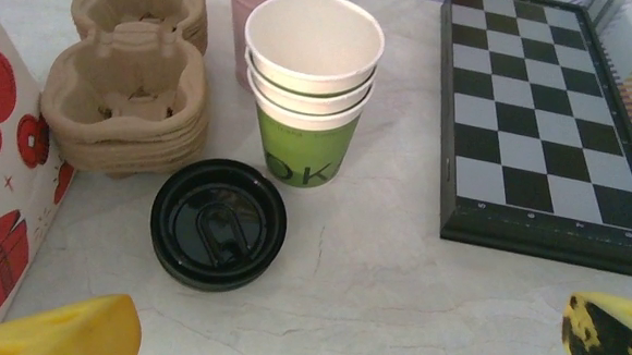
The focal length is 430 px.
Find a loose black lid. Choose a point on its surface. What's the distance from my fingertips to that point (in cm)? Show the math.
Where the fingertips would meet: pixel (350, 315), depth ≈ 9.3 cm
Loose black lid: pixel (219, 223), depth ≈ 30.8 cm
Forward = object depth - fingertip depth = 30.8 - 9.3 = 21.5 cm
Right of the fingertips ≈ -9.1 cm
Down from the fingertips ≈ 1.5 cm
Distance = √(forward² + right² + down²) = √(21.5² + (-9.1)² + 1.5²) = 23.4 cm
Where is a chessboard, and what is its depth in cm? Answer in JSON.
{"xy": [534, 120], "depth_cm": 40.4}
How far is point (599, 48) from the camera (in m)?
0.49
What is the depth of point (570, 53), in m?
0.48
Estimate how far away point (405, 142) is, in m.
0.42
